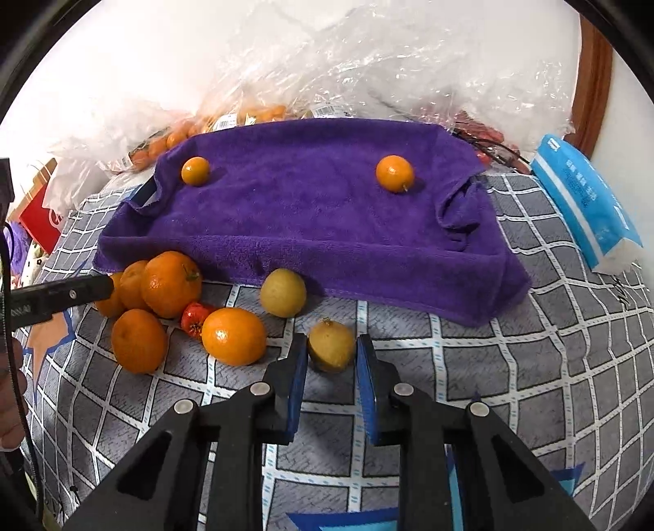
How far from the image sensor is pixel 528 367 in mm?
105

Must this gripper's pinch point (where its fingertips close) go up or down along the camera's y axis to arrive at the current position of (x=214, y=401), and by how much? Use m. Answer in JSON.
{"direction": "down", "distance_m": 0.032}

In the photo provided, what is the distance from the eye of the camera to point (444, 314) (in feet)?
0.438

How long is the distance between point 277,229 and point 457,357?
152 millimetres

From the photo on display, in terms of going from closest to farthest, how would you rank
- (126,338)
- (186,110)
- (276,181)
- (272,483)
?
1. (272,483)
2. (126,338)
3. (276,181)
4. (186,110)

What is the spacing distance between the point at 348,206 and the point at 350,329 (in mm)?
105

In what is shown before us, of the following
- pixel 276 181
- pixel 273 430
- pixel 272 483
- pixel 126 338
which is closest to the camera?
pixel 273 430

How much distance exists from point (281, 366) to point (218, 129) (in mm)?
384

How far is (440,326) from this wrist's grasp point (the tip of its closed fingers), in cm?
6.1

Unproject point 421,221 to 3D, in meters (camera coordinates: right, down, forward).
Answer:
(0.068, -0.043, 0.180)

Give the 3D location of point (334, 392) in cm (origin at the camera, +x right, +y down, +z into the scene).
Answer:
(0.1, 5.8, 11.9)

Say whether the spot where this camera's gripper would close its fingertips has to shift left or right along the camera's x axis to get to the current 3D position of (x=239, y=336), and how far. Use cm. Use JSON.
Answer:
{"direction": "left", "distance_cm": 4.7}

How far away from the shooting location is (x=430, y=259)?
12.2 cm

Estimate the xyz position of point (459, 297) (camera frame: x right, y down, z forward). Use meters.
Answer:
(0.071, 0.011, 0.128)

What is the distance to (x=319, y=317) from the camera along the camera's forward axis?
144 millimetres

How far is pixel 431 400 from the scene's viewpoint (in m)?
0.071

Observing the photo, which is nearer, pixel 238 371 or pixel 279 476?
pixel 279 476

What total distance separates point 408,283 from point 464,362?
0.054m

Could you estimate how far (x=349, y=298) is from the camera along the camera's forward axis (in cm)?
14.9

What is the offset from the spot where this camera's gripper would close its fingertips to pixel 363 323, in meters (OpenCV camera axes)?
(0.017, -0.011, 0.011)

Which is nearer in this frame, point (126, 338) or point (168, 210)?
point (126, 338)

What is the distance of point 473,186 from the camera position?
15.8cm

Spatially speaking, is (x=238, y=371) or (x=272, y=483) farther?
(x=238, y=371)

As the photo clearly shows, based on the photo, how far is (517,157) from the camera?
241 mm

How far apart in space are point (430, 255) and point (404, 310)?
0.036m

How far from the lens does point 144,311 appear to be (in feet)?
0.420

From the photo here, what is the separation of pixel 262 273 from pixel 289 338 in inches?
1.66
